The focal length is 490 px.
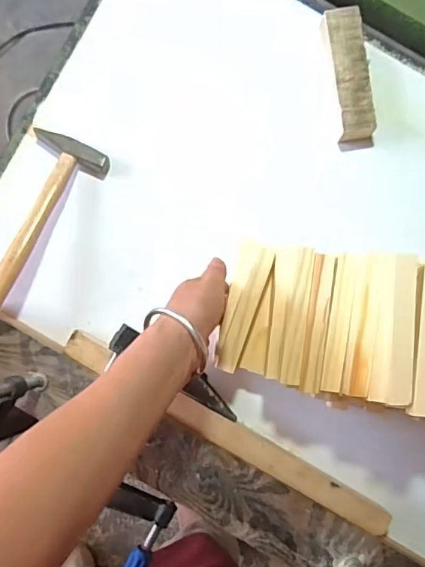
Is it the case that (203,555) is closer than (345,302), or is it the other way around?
(345,302)

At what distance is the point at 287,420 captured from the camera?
0.58 m

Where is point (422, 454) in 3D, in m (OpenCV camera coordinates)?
(0.258, 0.211, 0.577)

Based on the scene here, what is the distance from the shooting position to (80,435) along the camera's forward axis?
0.31 meters

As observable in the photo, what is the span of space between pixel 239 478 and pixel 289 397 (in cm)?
11.8

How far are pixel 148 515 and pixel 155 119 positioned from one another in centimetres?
48.9

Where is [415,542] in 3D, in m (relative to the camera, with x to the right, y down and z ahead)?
(0.249, 0.318, 0.564)

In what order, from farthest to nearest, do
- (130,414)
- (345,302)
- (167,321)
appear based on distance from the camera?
(345,302) → (167,321) → (130,414)

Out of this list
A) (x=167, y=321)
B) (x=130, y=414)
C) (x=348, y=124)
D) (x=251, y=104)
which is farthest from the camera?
(x=251, y=104)

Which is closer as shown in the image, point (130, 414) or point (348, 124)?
point (130, 414)

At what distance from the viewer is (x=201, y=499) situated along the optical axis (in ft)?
1.70

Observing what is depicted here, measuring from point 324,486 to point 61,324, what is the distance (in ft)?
1.19

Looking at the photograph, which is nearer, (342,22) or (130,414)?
(130,414)

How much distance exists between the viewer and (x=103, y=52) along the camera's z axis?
0.63m

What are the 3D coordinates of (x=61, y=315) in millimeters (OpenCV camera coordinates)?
(-182, 40, 587)

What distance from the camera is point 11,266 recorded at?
54.7 cm

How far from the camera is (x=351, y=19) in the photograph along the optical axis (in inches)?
23.32

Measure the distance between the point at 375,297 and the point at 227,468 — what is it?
245mm

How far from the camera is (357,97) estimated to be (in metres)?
0.59

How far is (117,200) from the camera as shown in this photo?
615 mm

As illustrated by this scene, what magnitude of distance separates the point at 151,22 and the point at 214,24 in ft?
0.26

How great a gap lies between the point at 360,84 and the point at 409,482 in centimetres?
47.7

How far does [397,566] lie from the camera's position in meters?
0.51
